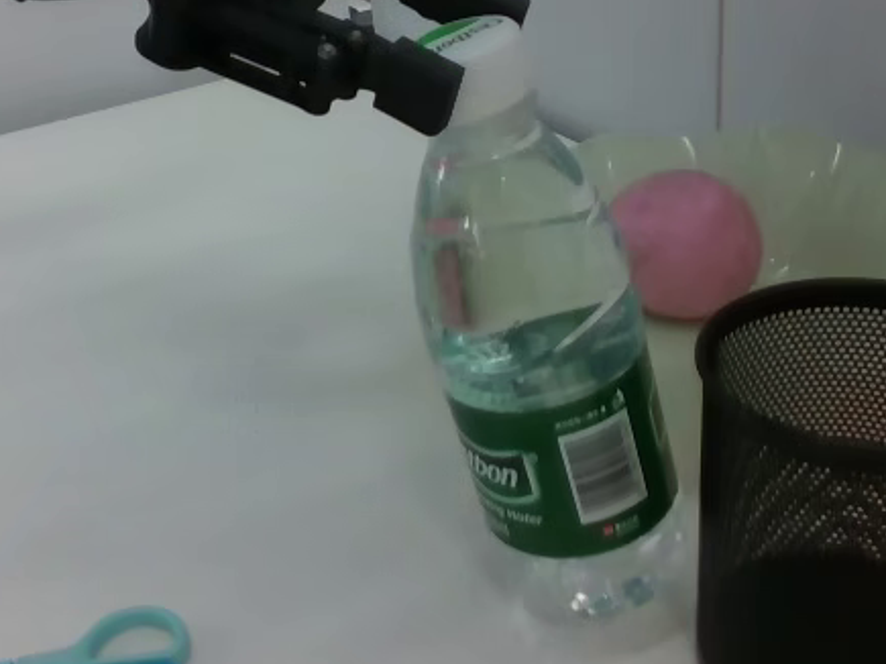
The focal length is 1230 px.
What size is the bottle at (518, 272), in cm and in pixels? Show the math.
Actual span ≈ 19.3 cm
Edge pixels: (447, 27), (618, 616)
Span in the image = sqrt((618 - 447)^2 + (616 - 27)^2) = 613 px
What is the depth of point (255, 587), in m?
0.422
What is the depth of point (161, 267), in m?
0.653
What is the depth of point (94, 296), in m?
0.632
